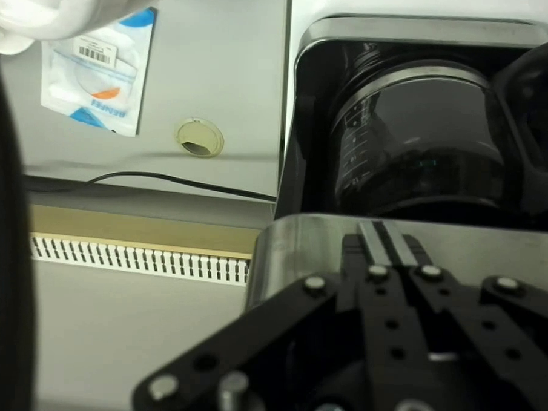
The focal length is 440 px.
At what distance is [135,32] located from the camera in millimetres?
575

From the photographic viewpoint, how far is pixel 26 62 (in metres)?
0.631

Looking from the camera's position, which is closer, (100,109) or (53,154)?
(100,109)

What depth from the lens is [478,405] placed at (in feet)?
0.271

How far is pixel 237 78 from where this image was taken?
0.598 meters

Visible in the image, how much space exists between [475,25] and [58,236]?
1.943 ft

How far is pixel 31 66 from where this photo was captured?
0.634 m

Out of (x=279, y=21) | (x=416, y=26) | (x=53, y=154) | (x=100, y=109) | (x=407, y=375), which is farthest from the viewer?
(x=53, y=154)

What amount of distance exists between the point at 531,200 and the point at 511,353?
0.166 metres

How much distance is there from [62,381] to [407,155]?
1.696ft

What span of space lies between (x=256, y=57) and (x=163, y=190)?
0.294 metres

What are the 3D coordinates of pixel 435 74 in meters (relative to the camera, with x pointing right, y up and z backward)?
(0.112, 0.091, -0.305)

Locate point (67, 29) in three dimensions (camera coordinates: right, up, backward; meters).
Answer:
(-0.141, 0.121, -0.313)

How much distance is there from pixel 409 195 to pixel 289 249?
10.1 cm

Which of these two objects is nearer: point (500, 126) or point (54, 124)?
point (500, 126)

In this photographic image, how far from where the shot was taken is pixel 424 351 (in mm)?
89

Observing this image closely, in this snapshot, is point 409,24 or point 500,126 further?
point 409,24

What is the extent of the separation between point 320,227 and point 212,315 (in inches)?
18.65

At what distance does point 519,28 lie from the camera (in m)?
0.326

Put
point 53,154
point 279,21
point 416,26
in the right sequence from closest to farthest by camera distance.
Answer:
point 416,26 < point 279,21 < point 53,154

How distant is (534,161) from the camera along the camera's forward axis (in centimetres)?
24.0

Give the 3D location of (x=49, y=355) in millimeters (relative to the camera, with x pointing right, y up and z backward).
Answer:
(-288, -193, -588)

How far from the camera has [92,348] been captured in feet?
1.945
